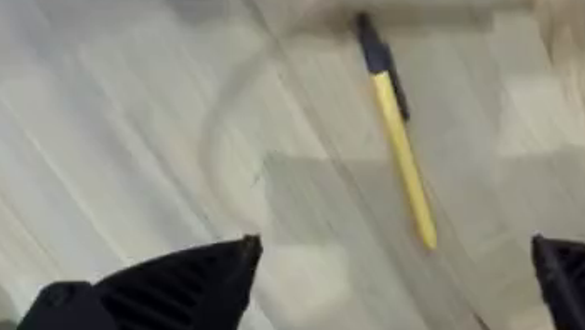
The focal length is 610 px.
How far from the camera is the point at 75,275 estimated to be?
1.312ft

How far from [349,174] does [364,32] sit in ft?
0.27

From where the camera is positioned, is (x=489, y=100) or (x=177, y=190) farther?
(x=177, y=190)

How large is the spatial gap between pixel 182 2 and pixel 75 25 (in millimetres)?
59

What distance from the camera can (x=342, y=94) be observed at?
0.35 meters

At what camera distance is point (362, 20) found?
0.33 meters

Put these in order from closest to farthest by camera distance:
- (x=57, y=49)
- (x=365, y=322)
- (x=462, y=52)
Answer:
(x=462, y=52) < (x=57, y=49) < (x=365, y=322)

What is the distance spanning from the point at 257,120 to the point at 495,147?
14.0 centimetres

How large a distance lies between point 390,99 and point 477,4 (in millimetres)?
69

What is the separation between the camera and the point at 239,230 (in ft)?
1.25

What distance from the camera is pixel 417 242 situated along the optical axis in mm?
371

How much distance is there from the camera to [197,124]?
0.36 metres

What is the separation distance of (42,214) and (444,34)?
0.845 ft

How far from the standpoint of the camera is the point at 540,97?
336 millimetres

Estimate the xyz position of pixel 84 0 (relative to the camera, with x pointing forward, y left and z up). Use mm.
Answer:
(348, 107, 86)

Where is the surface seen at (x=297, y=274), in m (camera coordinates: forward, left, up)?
(0.386, -0.004, -0.069)

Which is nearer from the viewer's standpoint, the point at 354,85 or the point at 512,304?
the point at 354,85

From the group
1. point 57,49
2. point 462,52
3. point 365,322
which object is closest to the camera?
point 462,52

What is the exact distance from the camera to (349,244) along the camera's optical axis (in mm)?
376

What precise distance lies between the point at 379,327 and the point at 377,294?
0.082 feet

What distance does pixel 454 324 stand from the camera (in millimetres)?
386

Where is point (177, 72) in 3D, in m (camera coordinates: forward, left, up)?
(0.354, 0.062, 0.051)
